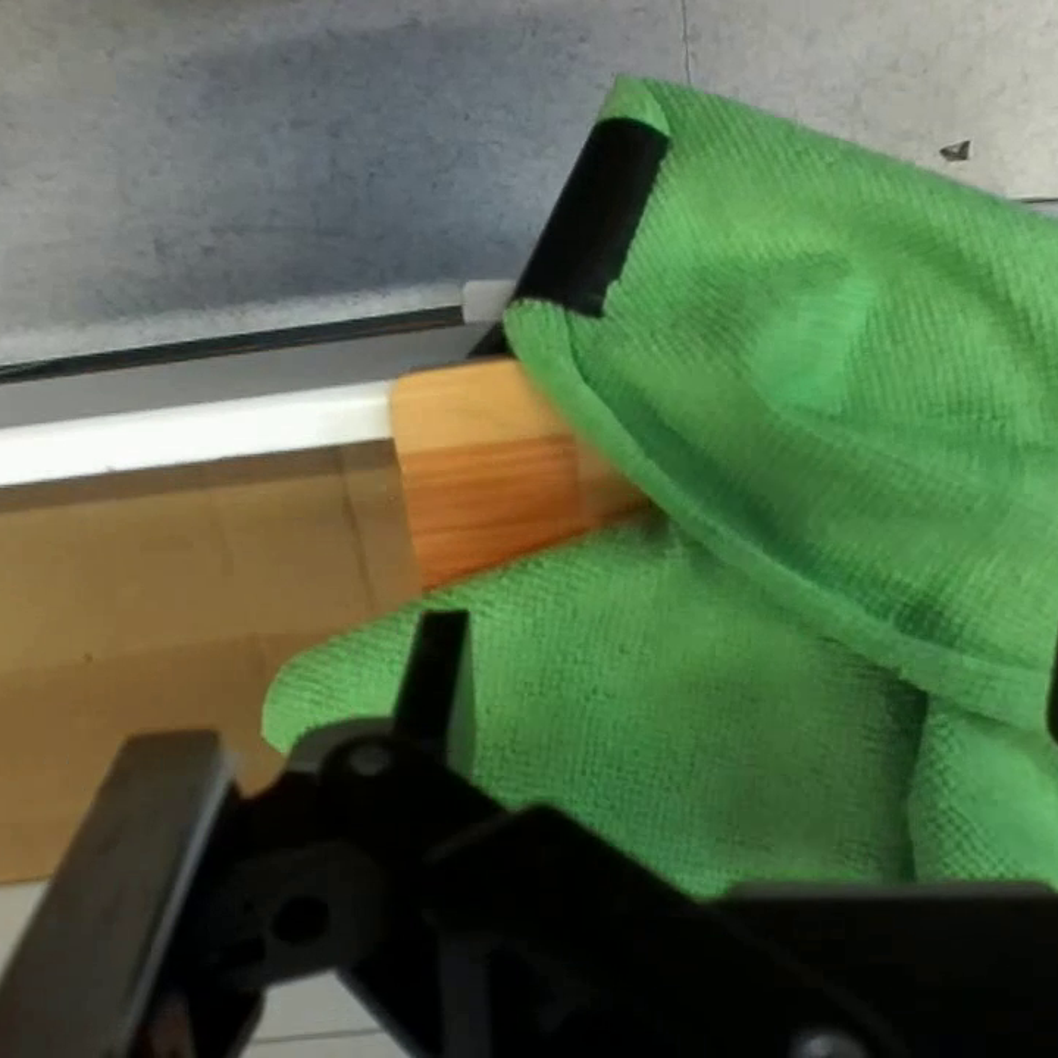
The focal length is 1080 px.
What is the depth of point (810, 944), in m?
0.090
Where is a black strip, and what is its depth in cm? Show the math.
Location: (592, 213)
Endpoints: (556, 305), (644, 123)
Apparent size = sqrt((644 - 556)^2 + (305 - 123)^2) = 202 px
True size: about 4.5 cm
Depth = focal length * true size / apparent size = 1080 * 4.5 / 202 = 24.1 cm
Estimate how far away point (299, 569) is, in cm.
33.2
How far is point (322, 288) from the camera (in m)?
0.823
